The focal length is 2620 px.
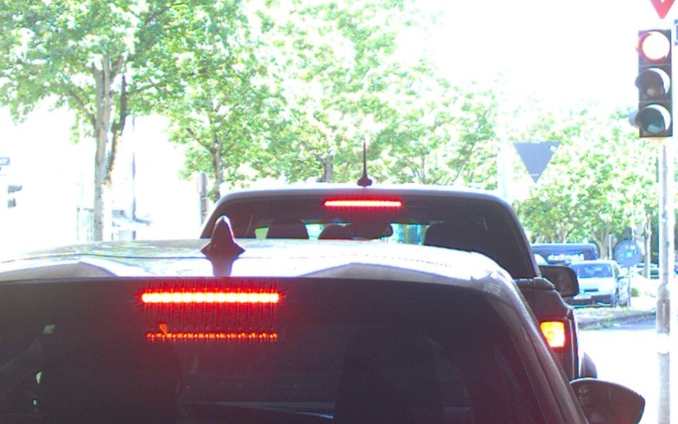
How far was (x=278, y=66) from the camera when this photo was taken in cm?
6058

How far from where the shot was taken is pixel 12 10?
2279 inches

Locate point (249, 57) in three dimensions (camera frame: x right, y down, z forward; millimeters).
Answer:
(-2057, -3501, 60365)

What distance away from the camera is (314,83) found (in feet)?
205

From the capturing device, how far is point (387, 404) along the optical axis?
15.3 feet

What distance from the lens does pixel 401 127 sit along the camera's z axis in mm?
78535

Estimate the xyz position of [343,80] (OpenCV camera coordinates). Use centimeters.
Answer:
(12, -338, 6815)

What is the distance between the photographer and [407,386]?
469 cm

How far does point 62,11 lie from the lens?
179ft

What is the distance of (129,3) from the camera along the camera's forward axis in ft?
183

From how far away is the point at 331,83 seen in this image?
65523 mm

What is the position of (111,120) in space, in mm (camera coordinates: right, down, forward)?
(-5911, -2354, 68606)
